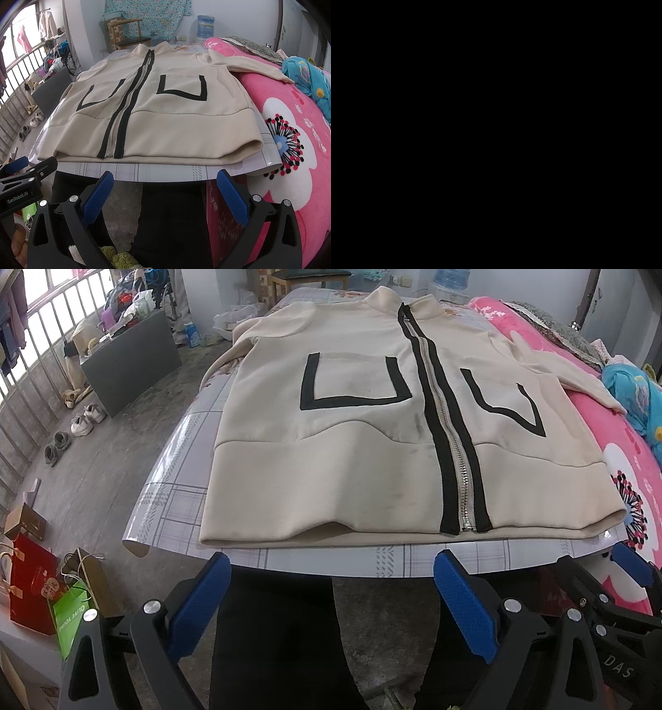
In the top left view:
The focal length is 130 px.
From the viewpoint, the spot at pixel <181, 39> is farther than the spot at pixel <248, 77> by approximately 127.8 cm.
From the viewpoint, the spot at pixel <123, 98> is farther than the spot at pixel <186, 165> by approximately 9.3 cm.
From the viewpoint, the spot at pixel <145, 56> is farther than the spot at pixel <225, 87> by approximately 16.2 cm.
Relative to the camera, the spot at pixel <126, 103> sits at a depth of 25.8 cm.
The 3D distance between the spot at pixel <225, 87> and the spot at pixel <186, 165> comes to 21.7 cm.
The spot at pixel <181, 39> and the spot at pixel <145, 56> are 172.7 cm apart.
